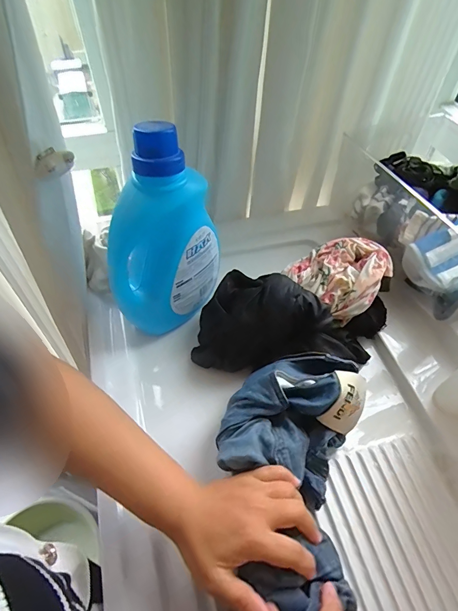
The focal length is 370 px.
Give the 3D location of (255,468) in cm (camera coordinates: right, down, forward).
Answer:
(2.8, 17.2, 38.8)

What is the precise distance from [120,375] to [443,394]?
0.480 meters

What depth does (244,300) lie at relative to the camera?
509mm

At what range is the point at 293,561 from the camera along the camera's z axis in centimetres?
31.9

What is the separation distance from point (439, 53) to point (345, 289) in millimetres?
427

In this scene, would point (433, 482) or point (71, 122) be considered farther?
point (71, 122)

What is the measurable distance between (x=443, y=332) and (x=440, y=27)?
0.476 m

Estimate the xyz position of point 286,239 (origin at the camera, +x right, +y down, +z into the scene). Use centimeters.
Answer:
(11.8, -13.5, 74.7)

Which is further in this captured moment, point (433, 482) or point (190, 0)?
point (433, 482)

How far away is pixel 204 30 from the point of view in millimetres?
443

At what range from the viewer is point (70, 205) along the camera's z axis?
0.512 metres

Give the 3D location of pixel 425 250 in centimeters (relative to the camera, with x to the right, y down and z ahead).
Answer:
(30.1, -8.4, 56.3)

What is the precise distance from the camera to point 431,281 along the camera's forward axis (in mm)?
554

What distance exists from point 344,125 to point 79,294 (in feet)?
1.798

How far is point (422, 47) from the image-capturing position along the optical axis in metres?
0.595

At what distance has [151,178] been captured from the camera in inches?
16.14

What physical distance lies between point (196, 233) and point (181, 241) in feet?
0.076

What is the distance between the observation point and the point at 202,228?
489 mm

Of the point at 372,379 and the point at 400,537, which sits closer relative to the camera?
the point at 400,537

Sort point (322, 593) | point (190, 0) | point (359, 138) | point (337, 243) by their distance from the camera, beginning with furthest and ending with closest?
point (359, 138), point (337, 243), point (190, 0), point (322, 593)

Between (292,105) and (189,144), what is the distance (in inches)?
6.83

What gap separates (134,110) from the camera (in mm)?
527

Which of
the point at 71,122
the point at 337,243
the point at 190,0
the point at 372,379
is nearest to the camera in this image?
the point at 190,0
